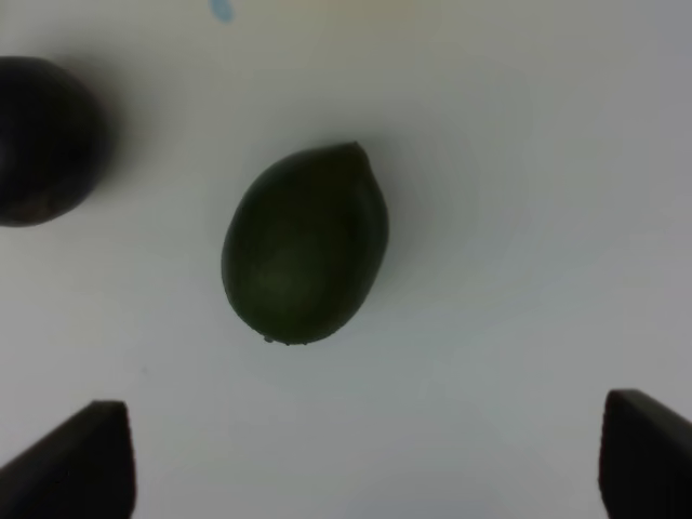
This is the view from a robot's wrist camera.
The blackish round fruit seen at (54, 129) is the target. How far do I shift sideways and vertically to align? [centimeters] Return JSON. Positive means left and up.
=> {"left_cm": 10.5, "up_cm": 3.0}
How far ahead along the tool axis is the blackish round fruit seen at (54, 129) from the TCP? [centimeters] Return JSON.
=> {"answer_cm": 12.9}
